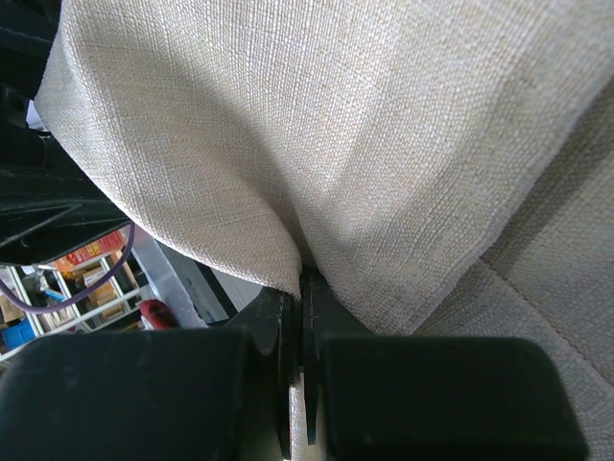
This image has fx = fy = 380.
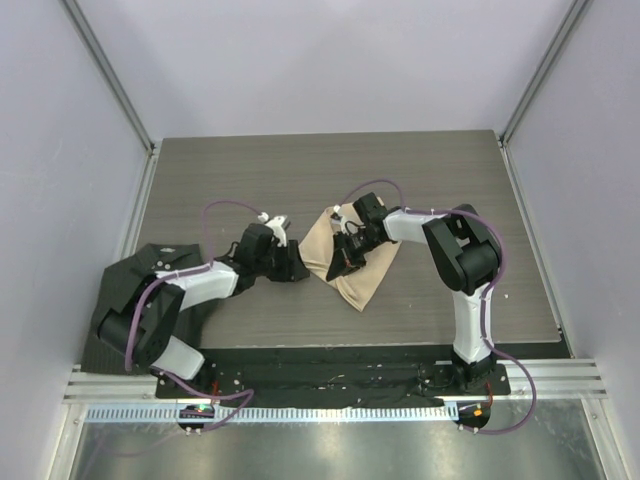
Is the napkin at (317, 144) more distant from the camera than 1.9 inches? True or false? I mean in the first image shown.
true
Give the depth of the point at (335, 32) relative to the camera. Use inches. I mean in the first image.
3.4 inches
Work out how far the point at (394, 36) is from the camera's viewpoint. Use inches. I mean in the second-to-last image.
3.0 inches
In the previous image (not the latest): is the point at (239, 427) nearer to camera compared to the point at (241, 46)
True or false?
true
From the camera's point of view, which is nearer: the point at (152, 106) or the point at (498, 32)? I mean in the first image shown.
the point at (498, 32)
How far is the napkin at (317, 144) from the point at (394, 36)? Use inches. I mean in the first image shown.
1.5 inches
